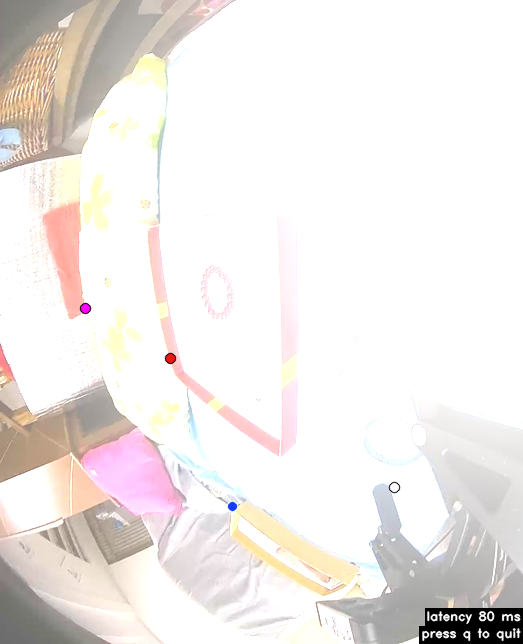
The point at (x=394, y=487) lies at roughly 20.9 cm from the camera.
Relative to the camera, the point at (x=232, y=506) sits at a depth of 60.1 cm.
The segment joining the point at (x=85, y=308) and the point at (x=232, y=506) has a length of 87.2 cm.
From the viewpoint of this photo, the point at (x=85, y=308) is 71.7 cm away.
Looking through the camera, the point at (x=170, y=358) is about 41.3 cm away.
